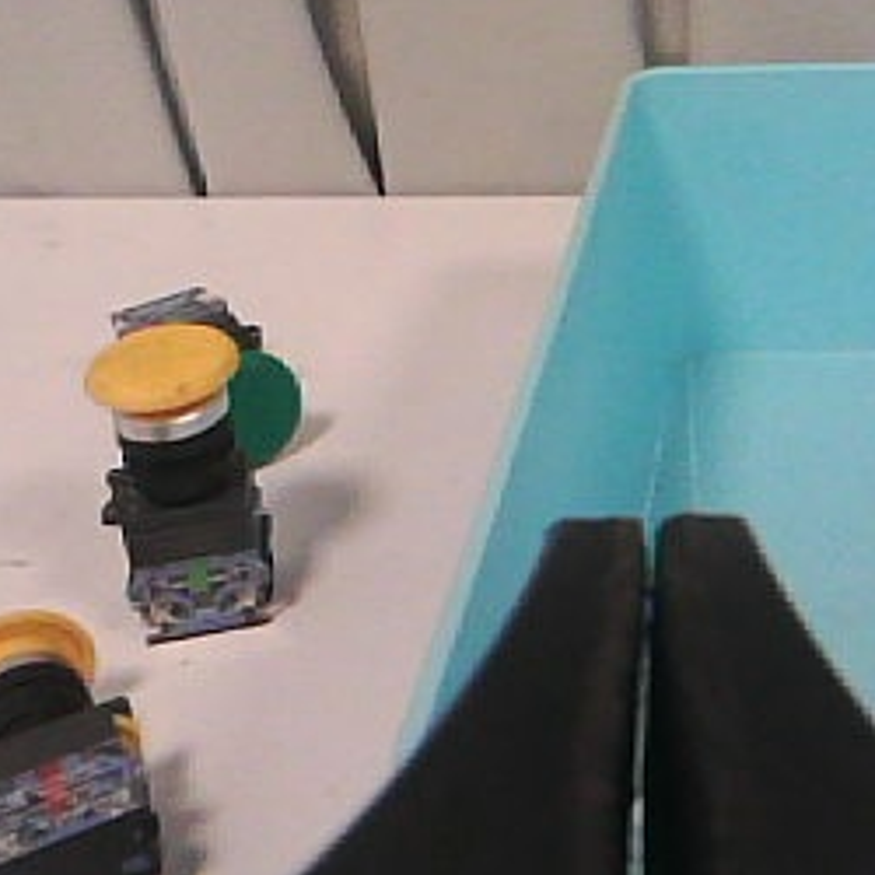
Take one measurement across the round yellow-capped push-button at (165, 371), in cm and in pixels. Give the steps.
Physical span ≈ 3.7 cm
Endpoints: (89, 371), (232, 371)
Apparent span = 232 − 89 = 143 px
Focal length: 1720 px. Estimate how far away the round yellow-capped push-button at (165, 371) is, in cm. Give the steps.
Depth = focal length × physical span ÷ apparent span = 1720 × 3.7 ÷ 143 = 44.5 cm
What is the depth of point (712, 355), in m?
0.58
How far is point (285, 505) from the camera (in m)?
0.53
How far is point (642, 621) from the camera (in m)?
0.10
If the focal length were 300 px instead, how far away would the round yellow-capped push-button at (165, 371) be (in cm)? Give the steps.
Depth = focal length × physical span ÷ apparent span = 300 × 3.7 ÷ 143 = 7.8 cm
